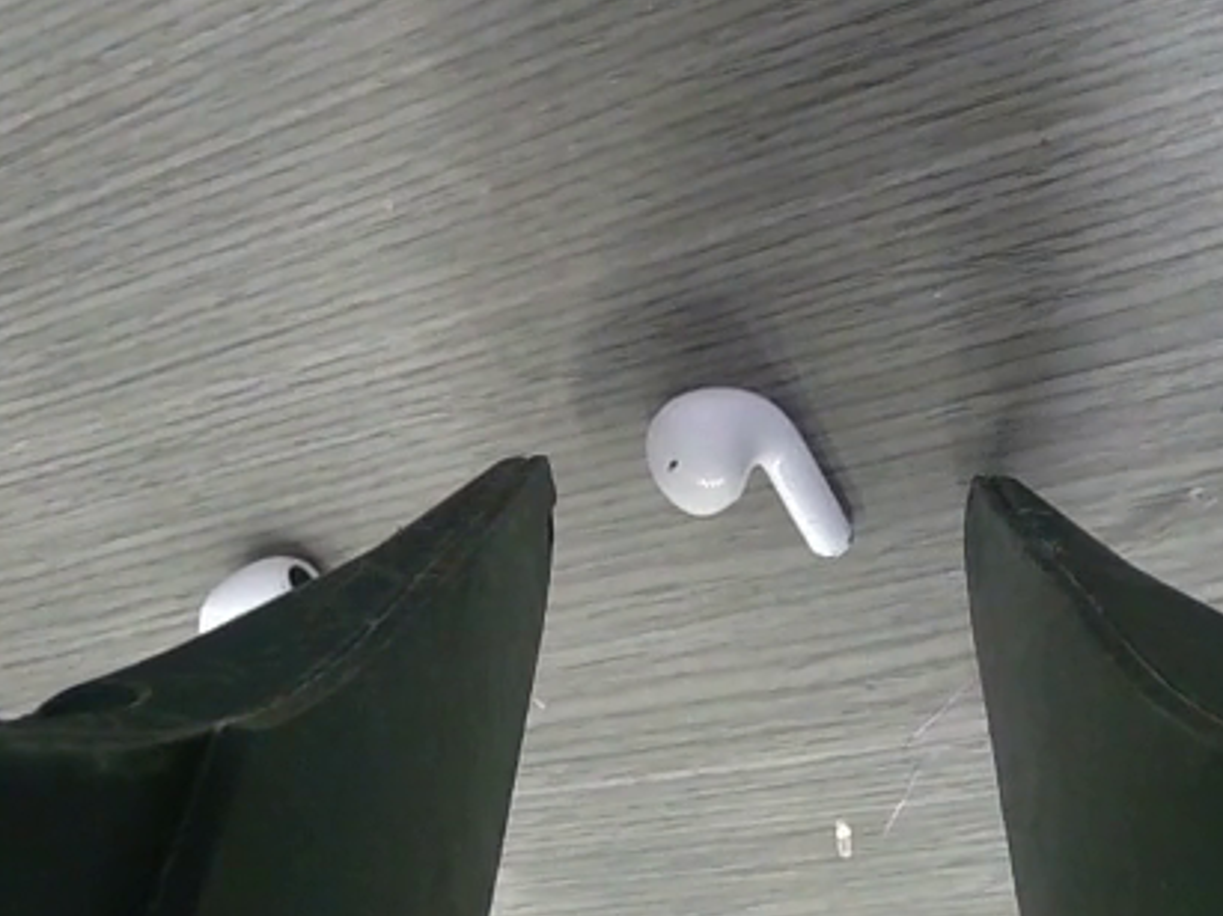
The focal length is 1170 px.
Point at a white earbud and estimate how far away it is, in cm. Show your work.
Location: (715, 435)
Edges: (648, 430), (830, 488)
Size in pixels = sqrt((830 - 648)^2 + (488 - 430)^2) = 191 px
Real size: about 2.5 cm
Distance from the camera = focal length * real size / size in pixels = 1170 * 2.5 / 191 = 15.3 cm
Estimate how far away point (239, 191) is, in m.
0.149
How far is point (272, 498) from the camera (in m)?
0.173
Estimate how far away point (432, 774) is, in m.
0.101
